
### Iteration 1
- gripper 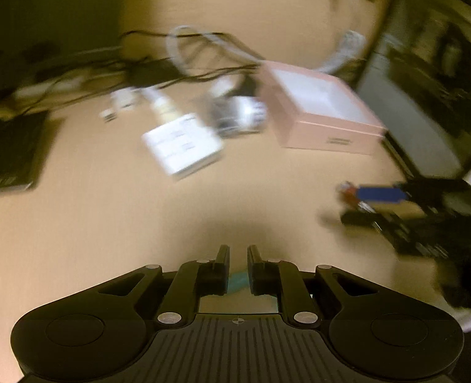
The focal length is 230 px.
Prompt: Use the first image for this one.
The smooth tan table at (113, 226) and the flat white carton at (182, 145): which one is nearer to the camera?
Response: The smooth tan table.


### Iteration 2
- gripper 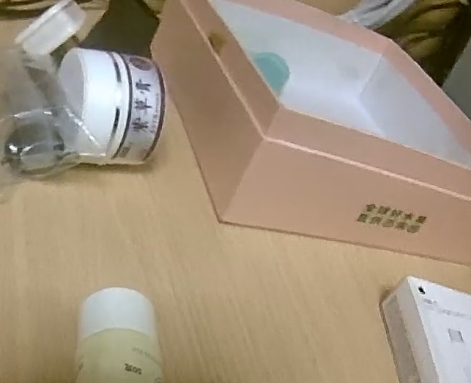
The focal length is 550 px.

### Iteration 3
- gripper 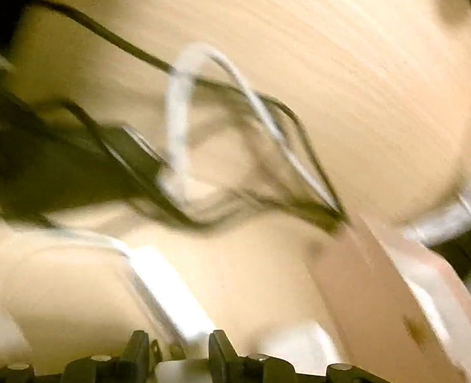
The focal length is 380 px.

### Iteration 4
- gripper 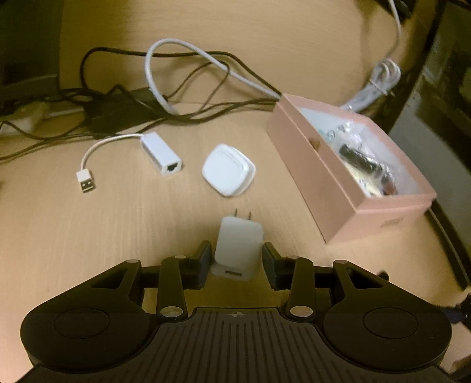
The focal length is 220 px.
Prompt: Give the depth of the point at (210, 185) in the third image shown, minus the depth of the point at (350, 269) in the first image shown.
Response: 9.0 centimeters.

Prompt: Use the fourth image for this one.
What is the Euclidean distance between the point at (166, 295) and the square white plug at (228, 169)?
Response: 13.9 centimeters.

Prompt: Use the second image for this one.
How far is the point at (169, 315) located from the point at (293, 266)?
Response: 8.0 centimeters.

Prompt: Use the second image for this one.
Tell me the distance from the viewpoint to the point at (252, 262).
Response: 25.9 centimeters.

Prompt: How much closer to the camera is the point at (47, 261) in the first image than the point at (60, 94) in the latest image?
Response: 6.9 centimeters.

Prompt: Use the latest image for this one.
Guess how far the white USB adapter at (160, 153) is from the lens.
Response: 21.4 centimeters.

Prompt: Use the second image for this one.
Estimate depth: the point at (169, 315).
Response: 21.2 centimeters.

